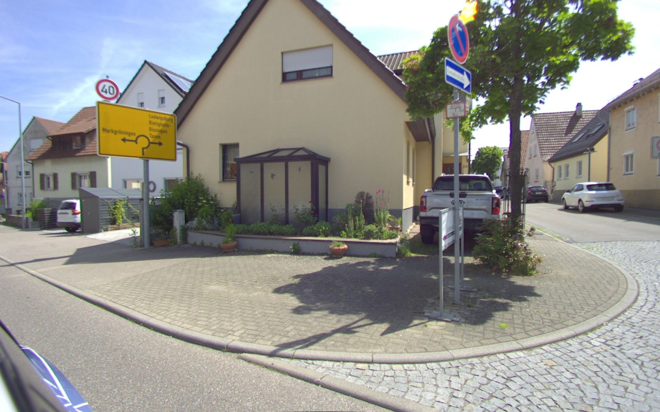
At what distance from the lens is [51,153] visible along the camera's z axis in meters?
28.4

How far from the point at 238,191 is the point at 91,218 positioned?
27.6 ft

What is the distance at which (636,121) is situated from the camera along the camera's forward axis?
19702 mm

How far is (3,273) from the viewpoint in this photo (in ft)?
26.1

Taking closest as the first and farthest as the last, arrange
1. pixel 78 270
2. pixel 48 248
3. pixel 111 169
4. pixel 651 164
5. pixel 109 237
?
pixel 78 270 → pixel 48 248 → pixel 109 237 → pixel 651 164 → pixel 111 169

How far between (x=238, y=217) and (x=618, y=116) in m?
24.6

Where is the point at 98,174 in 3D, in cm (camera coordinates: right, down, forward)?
(-1735, -226, 2623)

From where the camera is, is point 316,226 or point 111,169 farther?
point 111,169

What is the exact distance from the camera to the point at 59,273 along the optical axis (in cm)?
758

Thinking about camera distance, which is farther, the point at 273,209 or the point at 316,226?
the point at 273,209

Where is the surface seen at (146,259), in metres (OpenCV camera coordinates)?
(-4.55, 1.35, 8.73)

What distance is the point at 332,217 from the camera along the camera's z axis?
10513mm

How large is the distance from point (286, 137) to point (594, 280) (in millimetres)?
8483

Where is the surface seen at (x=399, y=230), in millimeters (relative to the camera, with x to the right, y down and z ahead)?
(1754, 582, 8101)

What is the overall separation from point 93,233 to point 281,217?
10459mm

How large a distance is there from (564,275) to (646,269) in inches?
75.5

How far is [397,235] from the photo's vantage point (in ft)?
26.0

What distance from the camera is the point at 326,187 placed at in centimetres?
1056

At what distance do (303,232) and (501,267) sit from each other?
4713mm

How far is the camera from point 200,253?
29.7 feet

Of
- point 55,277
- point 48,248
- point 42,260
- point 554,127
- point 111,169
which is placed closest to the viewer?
point 55,277

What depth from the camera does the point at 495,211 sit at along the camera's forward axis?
7.56 meters

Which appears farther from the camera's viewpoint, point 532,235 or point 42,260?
point 42,260
